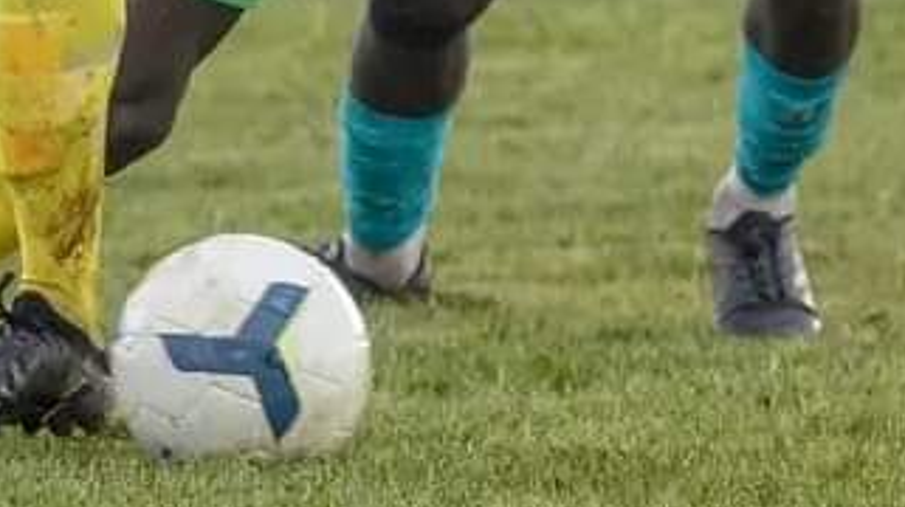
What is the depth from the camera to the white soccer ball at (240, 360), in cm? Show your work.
Edge pixels: (111, 345), (372, 345)
Physical span across the line of sight ≈ 33.2 cm
Span in pixels = 372 - 111 = 261 px
Focal length ≈ 10070 px
Depth = focal length * physical span / span in pixels = 10070 * 33.2 / 261 = 1280.9 cm
